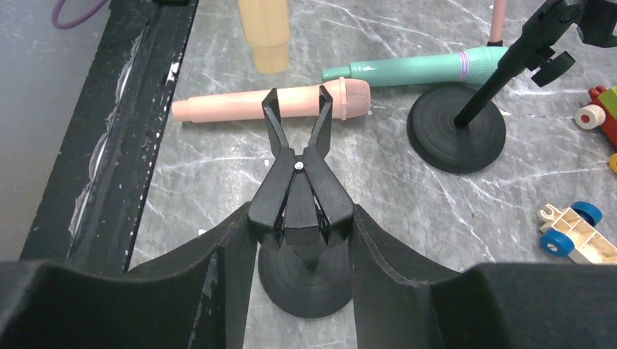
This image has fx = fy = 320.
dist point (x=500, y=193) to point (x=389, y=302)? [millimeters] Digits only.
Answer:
353
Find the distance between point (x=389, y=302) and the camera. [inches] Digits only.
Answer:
2.5
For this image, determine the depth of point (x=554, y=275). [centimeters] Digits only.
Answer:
3.3
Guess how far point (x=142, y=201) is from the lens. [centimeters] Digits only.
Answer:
35.9
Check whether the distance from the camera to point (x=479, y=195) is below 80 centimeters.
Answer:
yes
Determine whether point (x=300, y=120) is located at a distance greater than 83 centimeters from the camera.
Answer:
no
